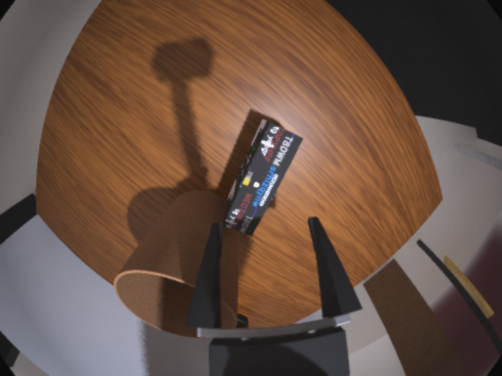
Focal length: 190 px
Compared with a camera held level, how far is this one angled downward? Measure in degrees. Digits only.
67
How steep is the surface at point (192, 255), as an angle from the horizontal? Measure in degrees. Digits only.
89
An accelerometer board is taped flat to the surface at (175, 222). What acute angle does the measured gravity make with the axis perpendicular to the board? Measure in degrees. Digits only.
88
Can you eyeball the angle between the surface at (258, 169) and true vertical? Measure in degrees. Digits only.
90
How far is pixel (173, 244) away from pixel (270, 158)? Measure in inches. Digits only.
4.2
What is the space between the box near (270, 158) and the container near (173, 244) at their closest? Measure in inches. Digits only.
0.3
